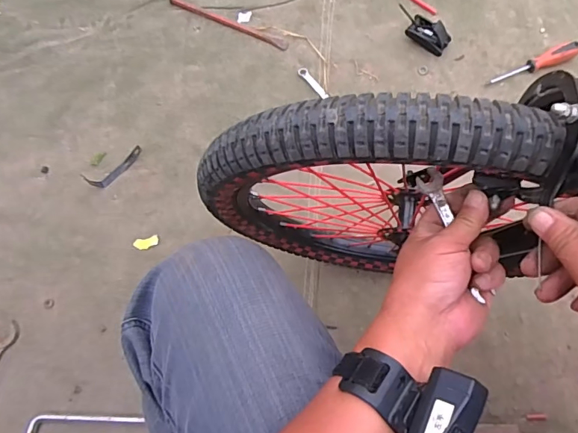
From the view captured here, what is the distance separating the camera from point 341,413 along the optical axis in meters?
0.300

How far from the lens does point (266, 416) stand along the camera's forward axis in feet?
1.098

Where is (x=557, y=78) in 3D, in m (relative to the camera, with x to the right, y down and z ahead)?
(0.194, -0.099, 0.310)

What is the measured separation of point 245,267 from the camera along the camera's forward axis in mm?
394

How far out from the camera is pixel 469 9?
0.896 meters

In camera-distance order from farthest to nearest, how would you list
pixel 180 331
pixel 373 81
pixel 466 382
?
pixel 373 81 → pixel 180 331 → pixel 466 382

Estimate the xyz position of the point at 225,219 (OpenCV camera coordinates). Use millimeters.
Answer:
(-80, 3, 604)

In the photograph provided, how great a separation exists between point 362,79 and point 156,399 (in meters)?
0.700

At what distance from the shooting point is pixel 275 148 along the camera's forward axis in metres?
0.369

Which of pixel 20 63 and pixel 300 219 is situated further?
pixel 20 63

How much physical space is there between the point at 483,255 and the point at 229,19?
0.782 metres

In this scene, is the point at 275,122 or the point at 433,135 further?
the point at 275,122

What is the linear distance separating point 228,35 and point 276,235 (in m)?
0.482

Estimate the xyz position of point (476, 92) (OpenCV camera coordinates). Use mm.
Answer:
(368, -244, 855)

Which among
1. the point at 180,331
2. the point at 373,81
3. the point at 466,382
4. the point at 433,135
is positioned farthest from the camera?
the point at 373,81

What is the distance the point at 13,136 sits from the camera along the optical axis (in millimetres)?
889

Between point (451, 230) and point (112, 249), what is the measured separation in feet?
2.176

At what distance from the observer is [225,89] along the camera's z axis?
904 mm

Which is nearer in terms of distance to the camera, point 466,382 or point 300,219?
point 466,382

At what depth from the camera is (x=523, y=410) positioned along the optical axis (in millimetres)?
704

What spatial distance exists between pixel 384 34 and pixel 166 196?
53.8cm

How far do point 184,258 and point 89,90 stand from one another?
0.656 metres

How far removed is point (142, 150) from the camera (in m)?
0.868
